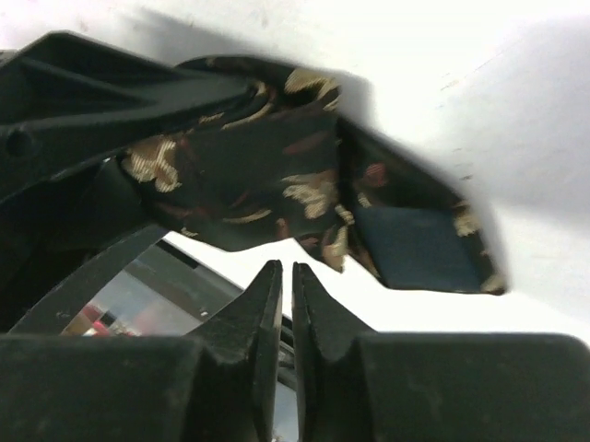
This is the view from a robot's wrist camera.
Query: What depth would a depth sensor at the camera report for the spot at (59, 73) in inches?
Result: approx. 5.5 in
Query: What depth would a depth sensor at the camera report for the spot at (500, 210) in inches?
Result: approx. 5.8 in
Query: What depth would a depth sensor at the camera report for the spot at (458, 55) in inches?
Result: approx. 4.6 in
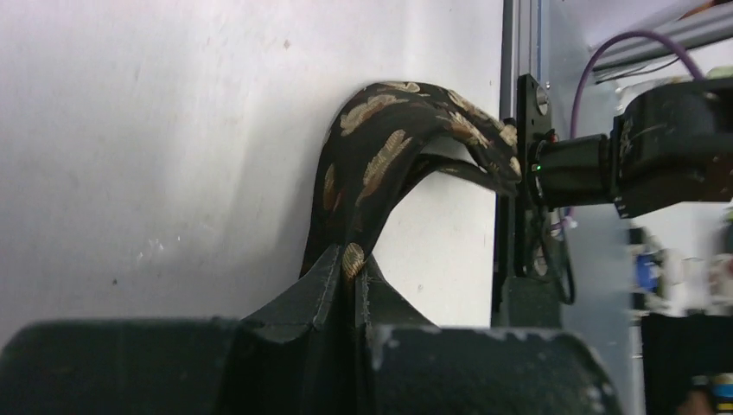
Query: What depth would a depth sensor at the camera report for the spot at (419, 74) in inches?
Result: approx. 9.5 in
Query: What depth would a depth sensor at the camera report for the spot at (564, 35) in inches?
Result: approx. 18.9 in
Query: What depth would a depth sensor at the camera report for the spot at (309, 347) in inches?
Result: approx. 2.4 in
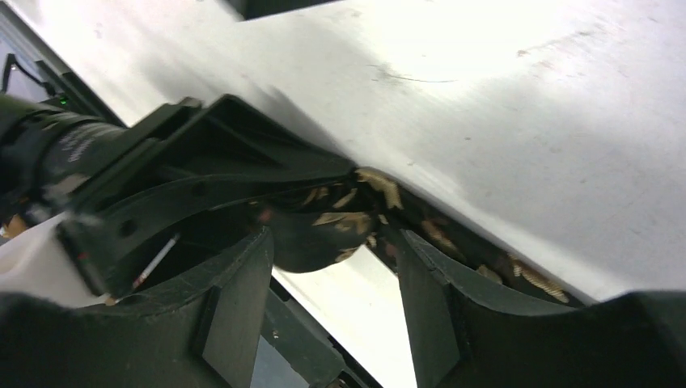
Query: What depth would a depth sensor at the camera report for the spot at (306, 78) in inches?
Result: approx. 7.5 in
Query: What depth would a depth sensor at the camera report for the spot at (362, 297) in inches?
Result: approx. 10.4 in
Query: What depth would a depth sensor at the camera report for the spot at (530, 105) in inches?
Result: approx. 4.9 in
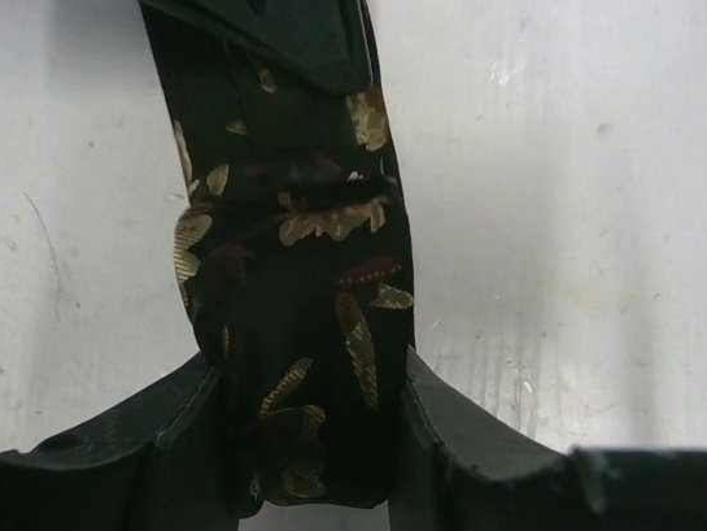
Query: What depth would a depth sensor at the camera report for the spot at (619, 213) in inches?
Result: approx. 6.6 in
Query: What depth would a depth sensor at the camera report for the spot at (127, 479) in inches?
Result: approx. 2.3 in
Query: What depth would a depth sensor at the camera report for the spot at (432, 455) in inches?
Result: approx. 2.7 in
